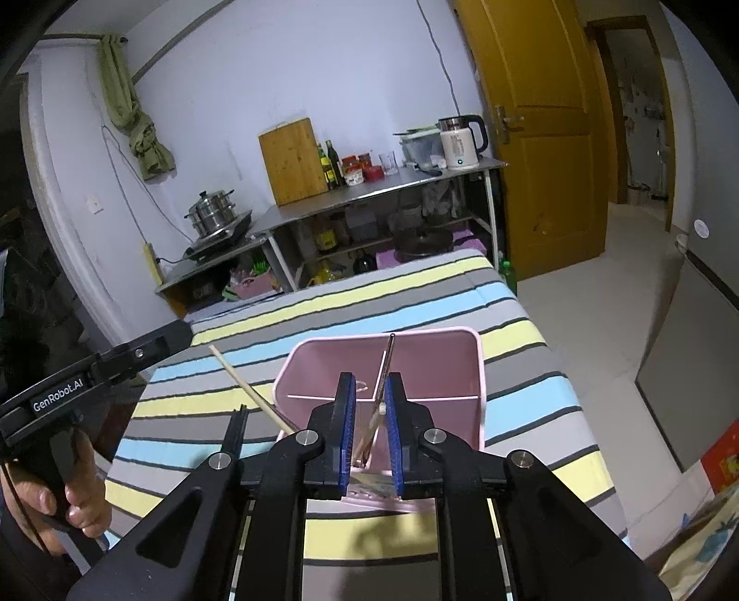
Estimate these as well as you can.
**What distance is the spot at column 389, row 248 from the camera at? A rough figure will do.**
~1.5 m

**Give me the range from the camera to the spot at column 489, row 208. A rough figure will do.**
~1.2 m

**Tell me which of the spot at column 330, row 155 and the spot at column 535, row 176 sits nearer to the lens.**
the spot at column 535, row 176

**depth of the spot at column 269, row 260
A rough figure will do.**
~1.2 m

**Camera-to-spot at column 170, row 154 range? A rough figure will do.**
~1.2 m

**Find the distance between the spot at column 270, row 91 and the camera. A rough figure will do.**
~1.1 m

